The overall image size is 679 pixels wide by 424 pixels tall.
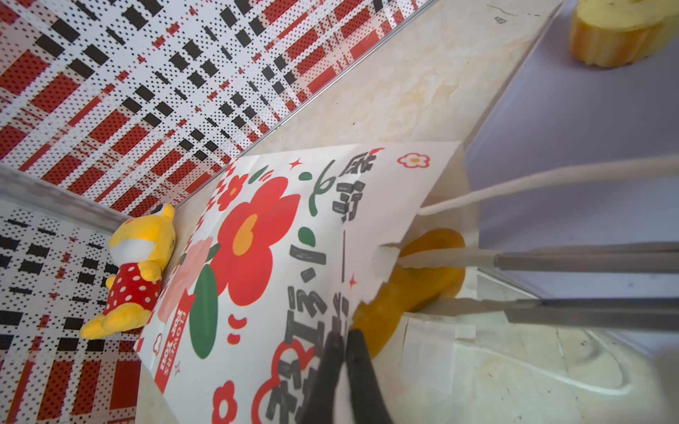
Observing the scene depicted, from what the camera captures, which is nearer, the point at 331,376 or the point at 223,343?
the point at 331,376

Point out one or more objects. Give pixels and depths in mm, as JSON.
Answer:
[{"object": "paper bag", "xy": [257, 257], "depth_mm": 156}, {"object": "doll", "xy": [135, 271], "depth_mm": 381}]

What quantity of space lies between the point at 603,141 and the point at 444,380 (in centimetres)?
26.1

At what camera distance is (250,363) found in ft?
0.399

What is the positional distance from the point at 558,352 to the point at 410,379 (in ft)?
0.387

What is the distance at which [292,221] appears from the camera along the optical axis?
153 mm

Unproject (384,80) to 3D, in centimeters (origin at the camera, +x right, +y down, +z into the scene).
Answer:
(6.9, -21.1, 41.5)

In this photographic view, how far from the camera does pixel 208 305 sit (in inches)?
6.44

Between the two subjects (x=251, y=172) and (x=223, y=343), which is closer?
(x=223, y=343)

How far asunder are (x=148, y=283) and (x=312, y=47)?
0.496 m

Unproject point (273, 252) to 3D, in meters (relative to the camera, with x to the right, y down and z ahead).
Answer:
(-0.044, 0.024, 0.148)

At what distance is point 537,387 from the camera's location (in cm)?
18.2

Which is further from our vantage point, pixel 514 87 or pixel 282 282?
pixel 514 87

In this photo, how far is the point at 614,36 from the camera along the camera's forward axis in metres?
0.231

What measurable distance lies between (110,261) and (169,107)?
0.313 meters

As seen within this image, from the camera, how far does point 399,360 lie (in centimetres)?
22.6

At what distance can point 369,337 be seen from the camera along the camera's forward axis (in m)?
0.153

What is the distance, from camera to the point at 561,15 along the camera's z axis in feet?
1.031
